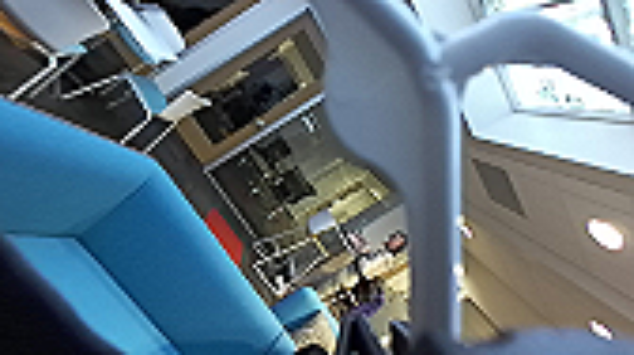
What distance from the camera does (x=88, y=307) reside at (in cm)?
101.6
